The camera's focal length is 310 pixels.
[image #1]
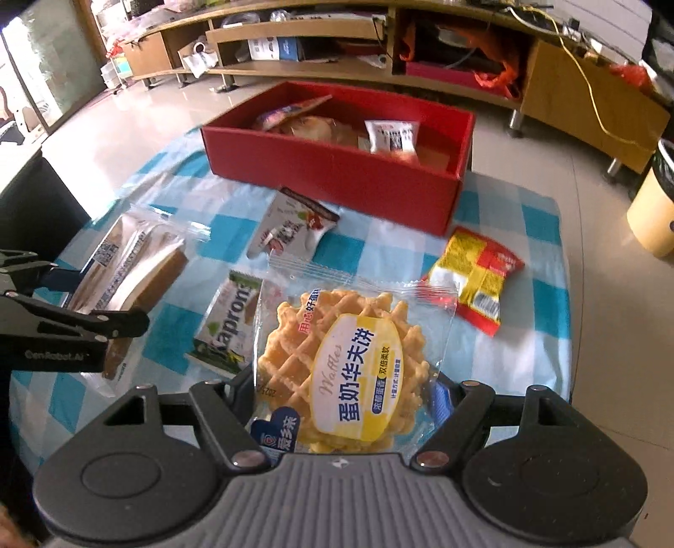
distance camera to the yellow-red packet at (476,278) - 241 millimeters.
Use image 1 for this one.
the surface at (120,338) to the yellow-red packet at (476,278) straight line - 263 millimeters.
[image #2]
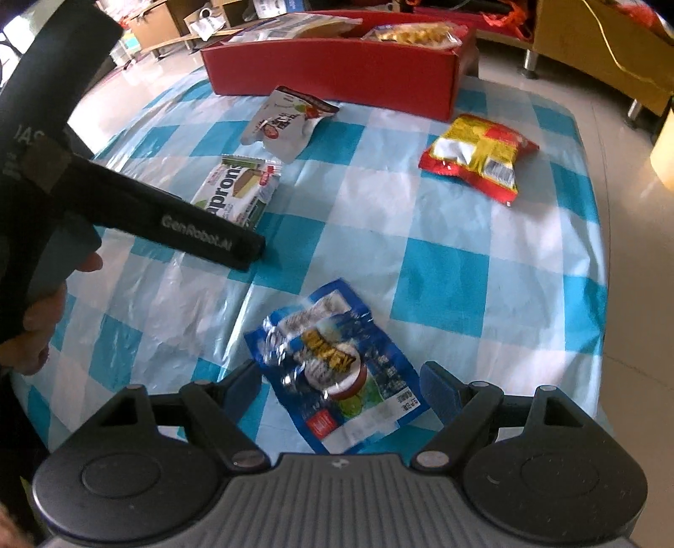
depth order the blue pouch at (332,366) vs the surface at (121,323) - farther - The surface at (121,323).
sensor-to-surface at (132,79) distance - 1204 millimeters.
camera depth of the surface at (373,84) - 237 millimeters.
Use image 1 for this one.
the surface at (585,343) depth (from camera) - 474 millimeters.
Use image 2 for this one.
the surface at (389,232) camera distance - 201 millimeters.
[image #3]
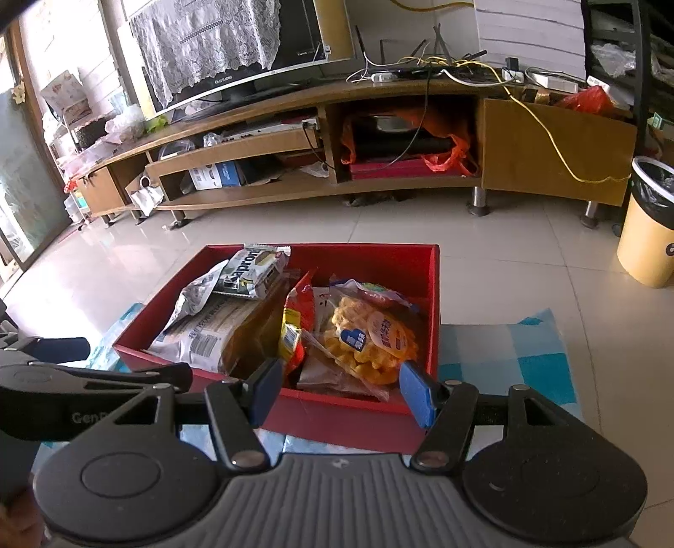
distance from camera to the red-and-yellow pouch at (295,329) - 231 millimeters.
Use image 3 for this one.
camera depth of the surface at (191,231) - 1089 millimeters.
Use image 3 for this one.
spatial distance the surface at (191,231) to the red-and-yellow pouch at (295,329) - 1045 millimeters.
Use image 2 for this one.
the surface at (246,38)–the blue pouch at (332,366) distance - 342 millimeters.
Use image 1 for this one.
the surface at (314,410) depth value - 107 millimeters.
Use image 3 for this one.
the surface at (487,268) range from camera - 684 millimeters.
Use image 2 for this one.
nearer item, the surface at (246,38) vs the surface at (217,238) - The surface at (217,238).
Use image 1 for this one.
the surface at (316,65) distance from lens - 845 millimeters.
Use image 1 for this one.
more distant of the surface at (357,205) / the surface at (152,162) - The surface at (152,162).
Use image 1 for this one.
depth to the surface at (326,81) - 967 millimeters.
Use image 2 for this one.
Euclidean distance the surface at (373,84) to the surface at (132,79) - 1907 millimeters.
